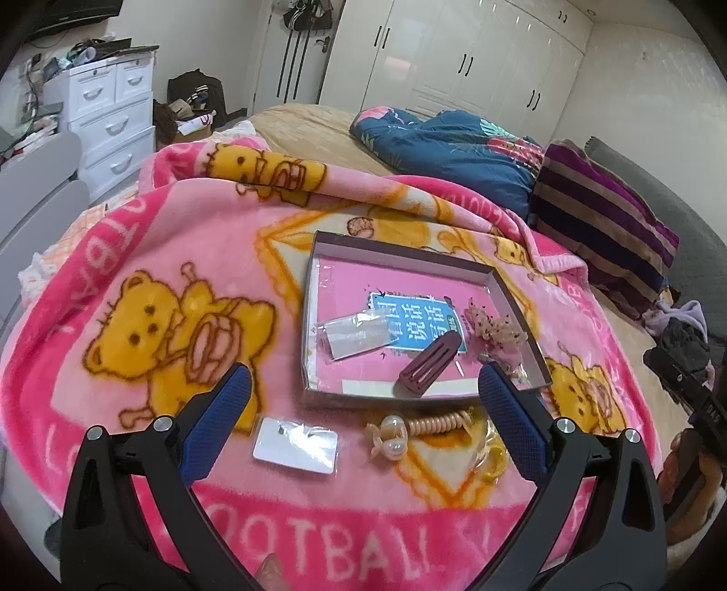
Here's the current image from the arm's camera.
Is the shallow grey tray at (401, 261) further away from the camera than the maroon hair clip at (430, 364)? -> Yes.
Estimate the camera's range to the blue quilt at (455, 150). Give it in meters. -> 0.643 meters.
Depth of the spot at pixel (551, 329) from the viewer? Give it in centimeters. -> 41.9 centimeters.
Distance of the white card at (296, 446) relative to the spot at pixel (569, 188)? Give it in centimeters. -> 76.3 centimeters.
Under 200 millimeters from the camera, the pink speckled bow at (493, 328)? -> No.
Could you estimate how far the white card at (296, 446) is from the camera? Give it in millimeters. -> 196 millimeters.
